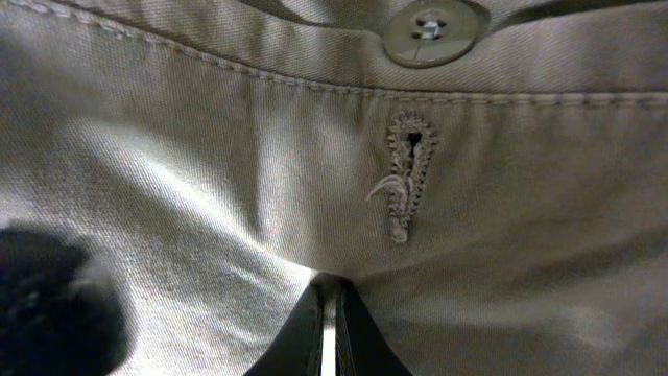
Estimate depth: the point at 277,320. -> 9.6 cm.
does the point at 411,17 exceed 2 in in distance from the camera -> Yes.
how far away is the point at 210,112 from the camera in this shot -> 8.3 cm.
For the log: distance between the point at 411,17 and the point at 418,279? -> 6.1 cm.
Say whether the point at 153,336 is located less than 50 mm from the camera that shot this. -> No.
